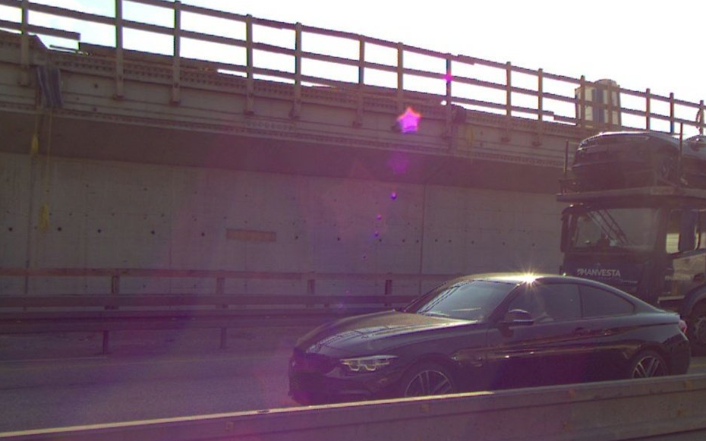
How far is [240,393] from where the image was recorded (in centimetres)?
813

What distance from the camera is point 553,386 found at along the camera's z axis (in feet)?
20.0

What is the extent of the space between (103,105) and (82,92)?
430 mm

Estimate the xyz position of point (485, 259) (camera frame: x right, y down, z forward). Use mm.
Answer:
(3680, 1061, 20729)

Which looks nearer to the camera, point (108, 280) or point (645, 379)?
point (645, 379)

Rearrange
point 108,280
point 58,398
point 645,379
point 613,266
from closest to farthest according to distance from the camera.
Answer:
point 645,379
point 58,398
point 613,266
point 108,280

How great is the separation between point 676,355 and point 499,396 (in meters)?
3.31

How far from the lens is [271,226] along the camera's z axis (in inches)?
689

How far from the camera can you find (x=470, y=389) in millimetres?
5639

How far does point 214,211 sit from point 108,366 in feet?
23.7

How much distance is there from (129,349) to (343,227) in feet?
25.0

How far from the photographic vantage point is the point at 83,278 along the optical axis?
605 inches

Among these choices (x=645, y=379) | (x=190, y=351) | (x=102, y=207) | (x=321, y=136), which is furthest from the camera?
(x=321, y=136)

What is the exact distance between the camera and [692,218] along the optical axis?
12.6 meters

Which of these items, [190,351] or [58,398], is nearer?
[58,398]

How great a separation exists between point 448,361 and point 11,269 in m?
9.59

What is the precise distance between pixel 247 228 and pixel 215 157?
67.4 inches

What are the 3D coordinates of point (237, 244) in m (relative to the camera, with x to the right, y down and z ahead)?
(-2.65, 0.54, 17.08)

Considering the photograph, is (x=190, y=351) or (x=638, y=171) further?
(x=638, y=171)

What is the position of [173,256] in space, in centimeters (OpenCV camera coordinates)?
(-392, 77, 1632)

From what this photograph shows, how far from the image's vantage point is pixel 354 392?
694 cm

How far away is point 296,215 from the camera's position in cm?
1784

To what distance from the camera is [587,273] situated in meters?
13.7
